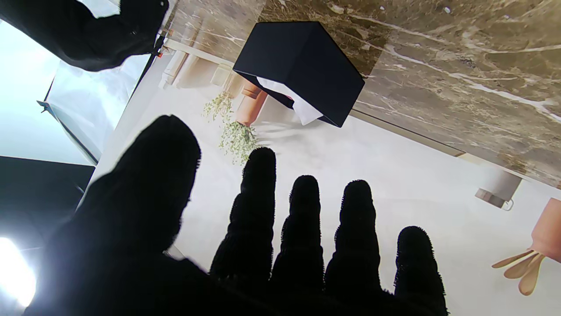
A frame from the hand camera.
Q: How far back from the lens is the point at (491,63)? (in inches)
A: 7.2 in
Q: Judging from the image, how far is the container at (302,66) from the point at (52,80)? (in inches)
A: 104.4 in
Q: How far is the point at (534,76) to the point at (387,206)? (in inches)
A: 16.2 in
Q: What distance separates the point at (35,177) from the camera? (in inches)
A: 93.3 in
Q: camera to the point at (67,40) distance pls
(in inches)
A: 6.9 in
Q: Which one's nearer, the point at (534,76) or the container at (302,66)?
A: The point at (534,76)
